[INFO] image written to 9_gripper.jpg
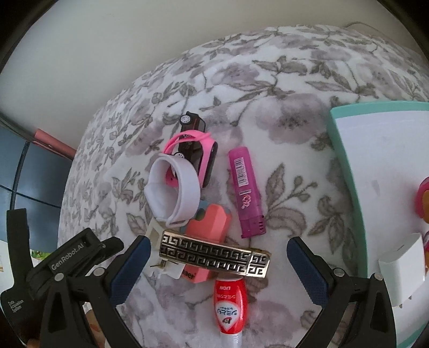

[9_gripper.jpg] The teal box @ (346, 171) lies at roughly 9.3 cm from the camera.
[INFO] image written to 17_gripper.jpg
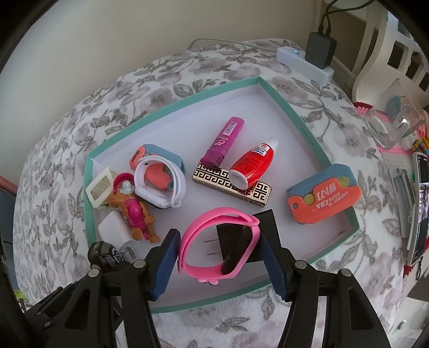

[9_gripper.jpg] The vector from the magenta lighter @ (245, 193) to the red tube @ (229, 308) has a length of 9.4 cm.
